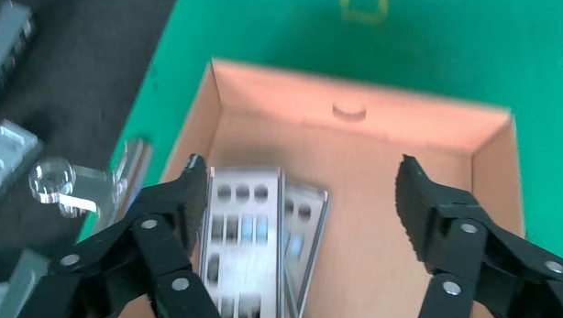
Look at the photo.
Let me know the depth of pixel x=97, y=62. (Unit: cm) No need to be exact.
47 centimeters

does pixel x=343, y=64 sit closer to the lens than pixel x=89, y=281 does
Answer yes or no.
no

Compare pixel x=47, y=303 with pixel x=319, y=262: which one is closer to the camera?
pixel x=47, y=303

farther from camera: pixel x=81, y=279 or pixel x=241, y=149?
pixel x=241, y=149

